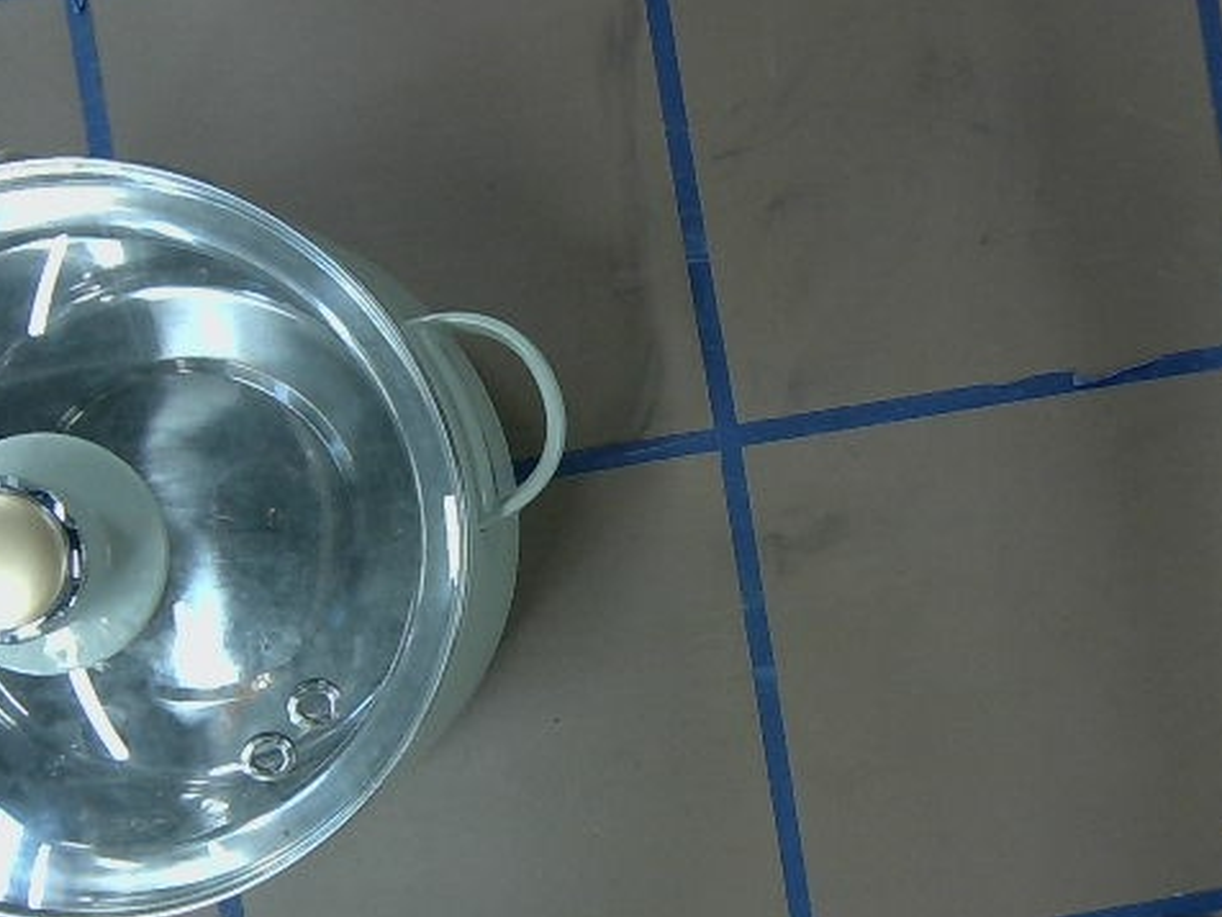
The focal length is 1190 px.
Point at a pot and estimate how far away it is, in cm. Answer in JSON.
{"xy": [191, 502], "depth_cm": 43.0}
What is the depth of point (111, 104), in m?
0.50
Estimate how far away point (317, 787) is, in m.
0.39
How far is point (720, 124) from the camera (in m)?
0.51
